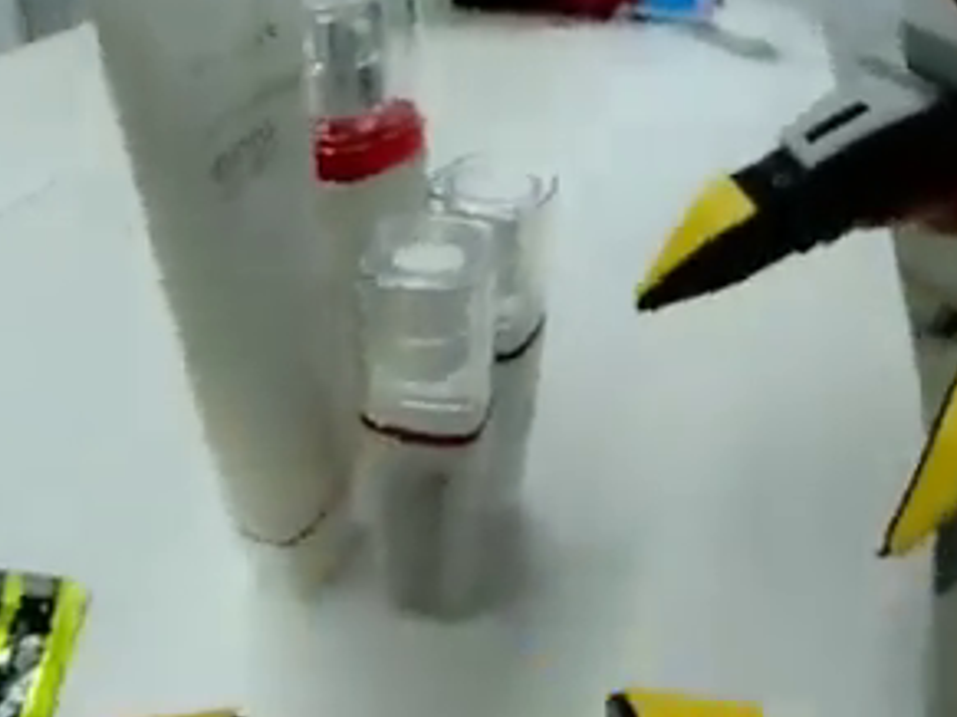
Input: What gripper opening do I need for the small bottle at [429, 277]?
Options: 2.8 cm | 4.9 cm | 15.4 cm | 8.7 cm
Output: 2.8 cm
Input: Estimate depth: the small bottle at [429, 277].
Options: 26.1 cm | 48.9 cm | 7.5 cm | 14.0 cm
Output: 14.0 cm
